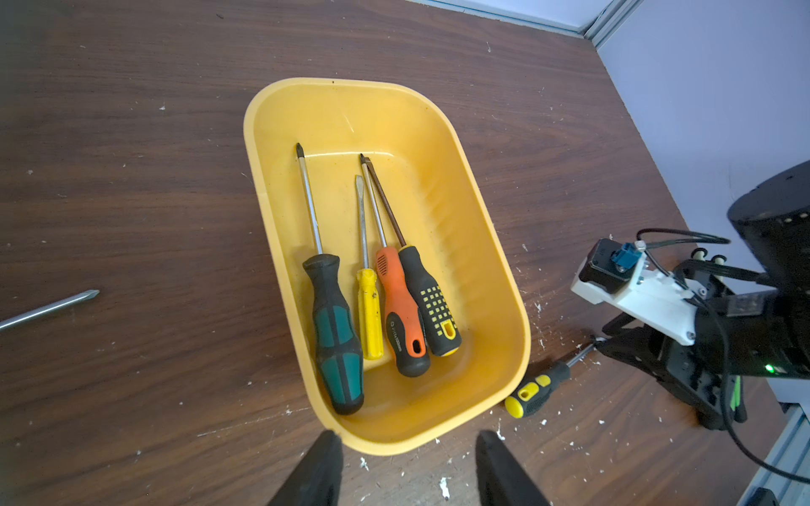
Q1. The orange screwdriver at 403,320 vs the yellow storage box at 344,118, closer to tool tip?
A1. The orange screwdriver.

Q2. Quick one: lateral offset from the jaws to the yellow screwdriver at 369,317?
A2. Left: 0.027m.

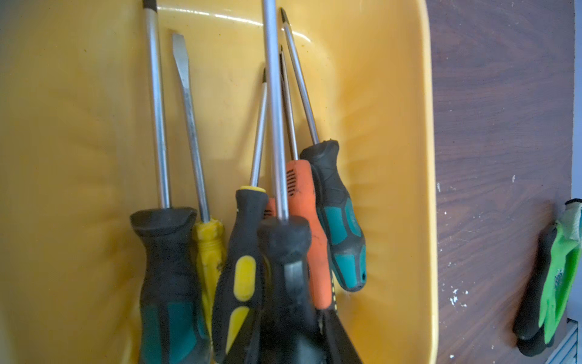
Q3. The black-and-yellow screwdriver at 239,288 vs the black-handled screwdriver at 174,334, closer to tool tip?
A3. The black-and-yellow screwdriver.

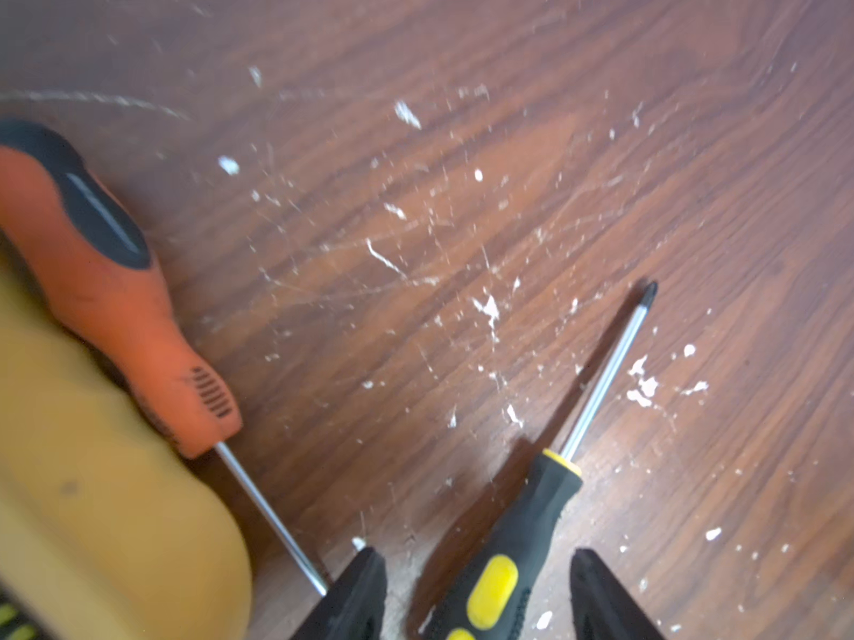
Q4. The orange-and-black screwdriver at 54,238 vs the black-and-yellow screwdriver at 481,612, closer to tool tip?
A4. The black-and-yellow screwdriver.

